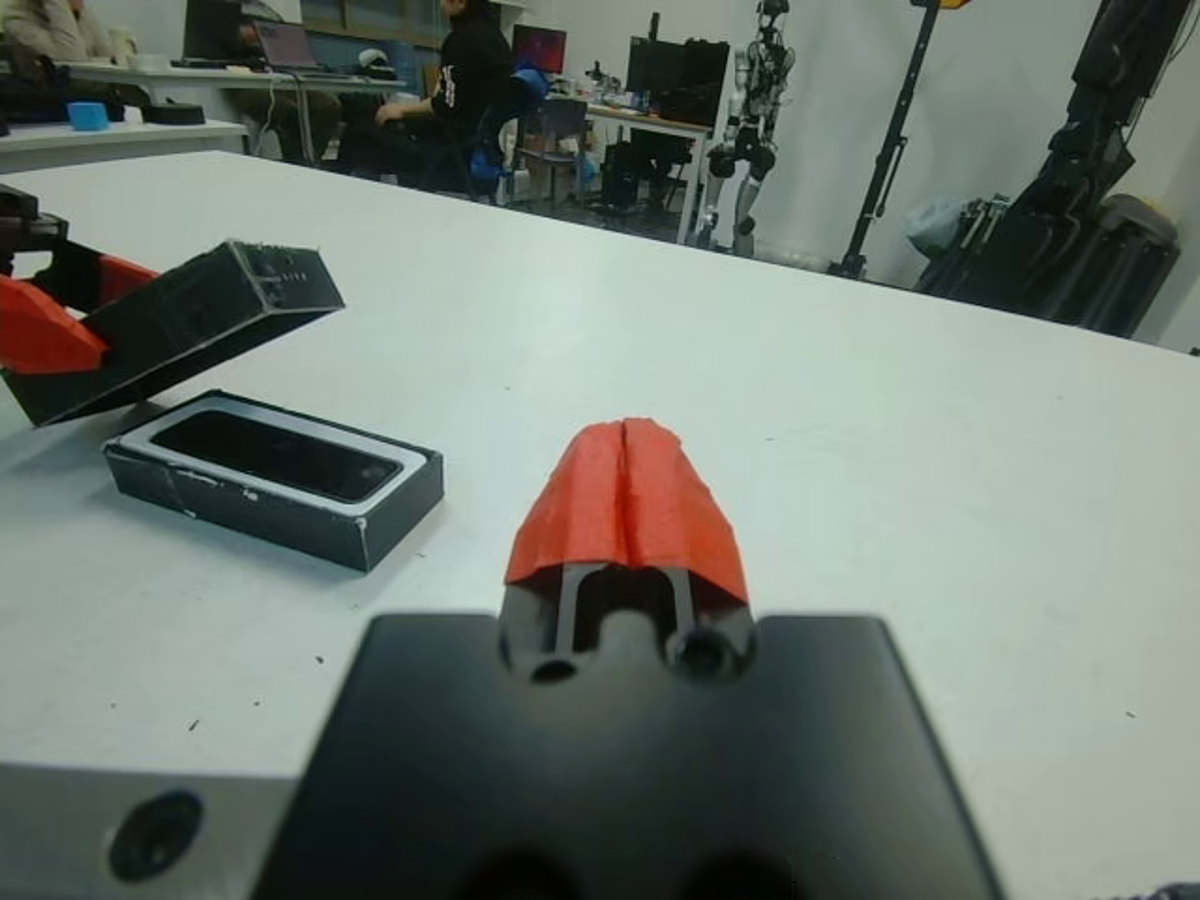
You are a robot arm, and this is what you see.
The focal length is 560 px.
Operator: Can you tell how far the box @ (323, 488) is from the camera (centimeters)? Just the number.
Robot: 19
Operator: What would the box @ (323, 488) measure tip to tip (centimeters)? Just the number.
Robot: 11
